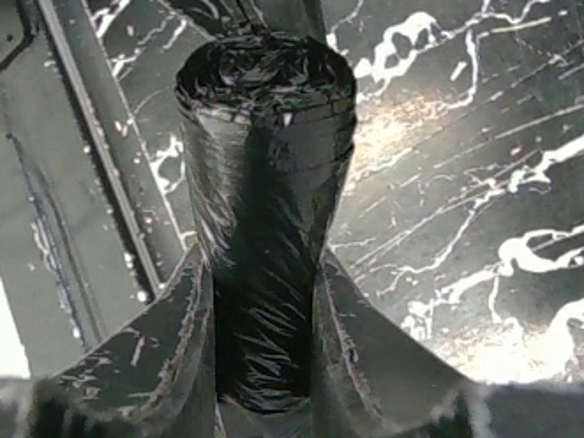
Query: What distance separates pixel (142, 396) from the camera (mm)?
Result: Approximately 76 mm
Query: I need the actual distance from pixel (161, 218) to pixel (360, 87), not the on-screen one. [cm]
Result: Approximately 15.9 cm
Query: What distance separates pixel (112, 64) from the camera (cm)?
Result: Approximately 47.8 cm
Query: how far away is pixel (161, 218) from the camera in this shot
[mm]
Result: Approximately 453 mm
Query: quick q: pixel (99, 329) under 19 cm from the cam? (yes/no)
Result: No
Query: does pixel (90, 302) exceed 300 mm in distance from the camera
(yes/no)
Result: Yes
